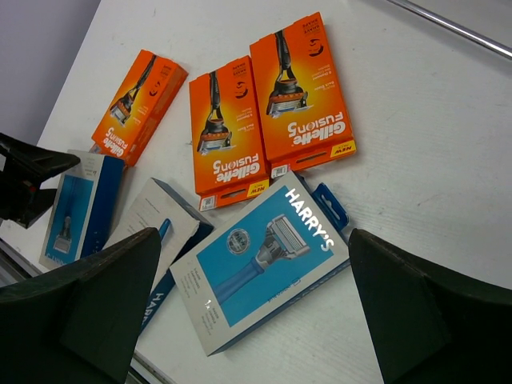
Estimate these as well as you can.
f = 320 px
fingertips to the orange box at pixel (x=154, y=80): 423 mm
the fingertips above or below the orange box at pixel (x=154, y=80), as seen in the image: below
